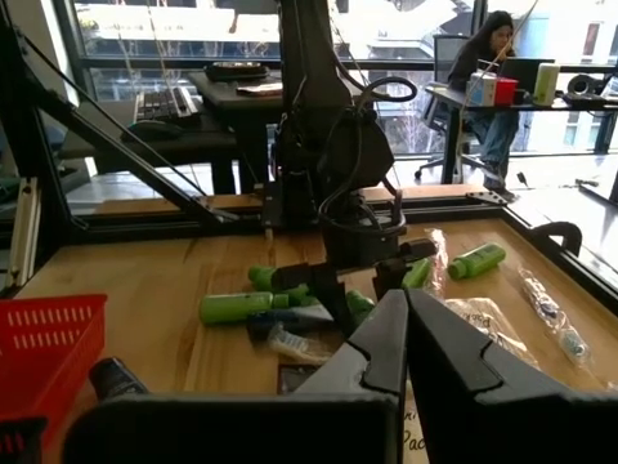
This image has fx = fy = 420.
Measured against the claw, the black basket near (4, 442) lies left.
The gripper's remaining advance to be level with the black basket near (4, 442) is 12 cm.
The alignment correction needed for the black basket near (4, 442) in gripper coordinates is 27 cm left and 18 cm down.
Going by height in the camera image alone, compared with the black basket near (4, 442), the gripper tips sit higher.
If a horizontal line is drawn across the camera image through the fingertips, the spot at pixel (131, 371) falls below it.
